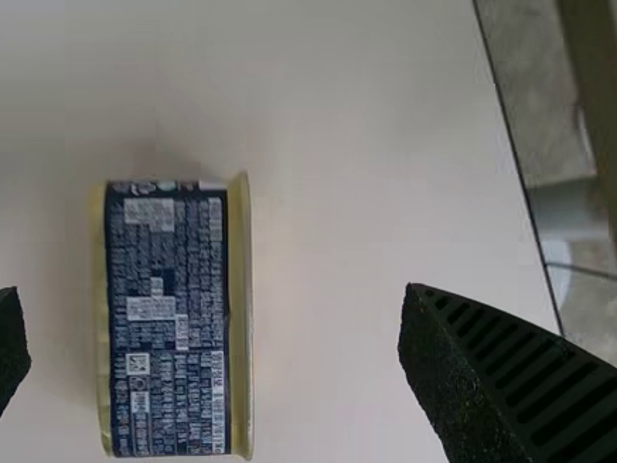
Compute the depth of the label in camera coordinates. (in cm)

16.9

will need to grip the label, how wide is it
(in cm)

3.6

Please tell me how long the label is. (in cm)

8.6

